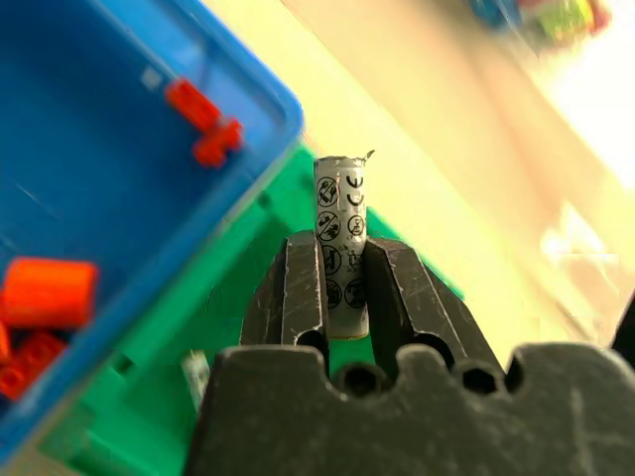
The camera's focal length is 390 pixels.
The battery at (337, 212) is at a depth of 10.1 centimetres.
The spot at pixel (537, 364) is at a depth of 6.1 centimetres.
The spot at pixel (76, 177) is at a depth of 20.2 centimetres.
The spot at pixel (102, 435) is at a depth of 15.7 centimetres.
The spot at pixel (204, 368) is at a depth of 20.0 centimetres.
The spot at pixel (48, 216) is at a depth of 19.5 centimetres.
